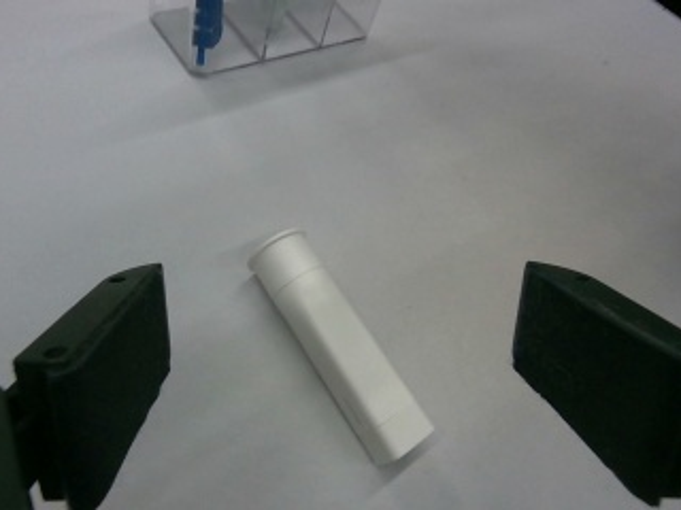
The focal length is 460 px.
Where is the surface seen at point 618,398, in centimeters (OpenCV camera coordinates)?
(4.4, 2.3, 7.7)

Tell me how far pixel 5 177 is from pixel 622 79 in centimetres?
41.3

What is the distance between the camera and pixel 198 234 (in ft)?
0.628

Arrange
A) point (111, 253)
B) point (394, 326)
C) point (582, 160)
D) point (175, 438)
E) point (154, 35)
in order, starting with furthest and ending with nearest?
point (582, 160)
point (154, 35)
point (394, 326)
point (111, 253)
point (175, 438)

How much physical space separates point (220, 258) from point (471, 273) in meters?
0.117

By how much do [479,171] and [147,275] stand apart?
0.219 m

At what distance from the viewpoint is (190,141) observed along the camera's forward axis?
21.6cm

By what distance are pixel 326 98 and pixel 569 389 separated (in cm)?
21.3

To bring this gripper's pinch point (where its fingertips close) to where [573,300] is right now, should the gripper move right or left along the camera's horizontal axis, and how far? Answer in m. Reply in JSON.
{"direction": "right", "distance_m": 0.039}

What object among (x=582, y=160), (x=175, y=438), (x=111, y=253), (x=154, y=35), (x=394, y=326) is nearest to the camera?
(x=175, y=438)

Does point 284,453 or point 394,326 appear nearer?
point 284,453

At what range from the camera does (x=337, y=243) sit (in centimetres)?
21.0

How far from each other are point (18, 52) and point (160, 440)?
202 millimetres

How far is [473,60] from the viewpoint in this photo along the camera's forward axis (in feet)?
1.065

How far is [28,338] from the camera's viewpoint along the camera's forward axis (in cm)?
15.0

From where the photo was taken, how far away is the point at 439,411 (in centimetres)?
18.3

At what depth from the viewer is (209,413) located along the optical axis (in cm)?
15.6

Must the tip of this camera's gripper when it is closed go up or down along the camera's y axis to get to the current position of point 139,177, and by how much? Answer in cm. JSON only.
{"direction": "up", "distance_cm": 4.1}

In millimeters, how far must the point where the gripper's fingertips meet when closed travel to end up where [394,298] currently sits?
94

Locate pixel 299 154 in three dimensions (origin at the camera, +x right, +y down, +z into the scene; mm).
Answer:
(-21, -51, 232)

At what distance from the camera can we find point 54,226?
17.4 cm

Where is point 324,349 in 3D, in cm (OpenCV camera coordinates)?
(-0.6, 3.3, 16.1)

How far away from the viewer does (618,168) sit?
11.98 inches

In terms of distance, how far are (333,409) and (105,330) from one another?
11.7cm

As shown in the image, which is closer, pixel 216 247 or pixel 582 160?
pixel 216 247

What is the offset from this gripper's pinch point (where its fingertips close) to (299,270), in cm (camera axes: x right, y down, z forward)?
(-1.7, -0.1, 5.7)

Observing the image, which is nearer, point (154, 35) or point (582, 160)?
point (154, 35)
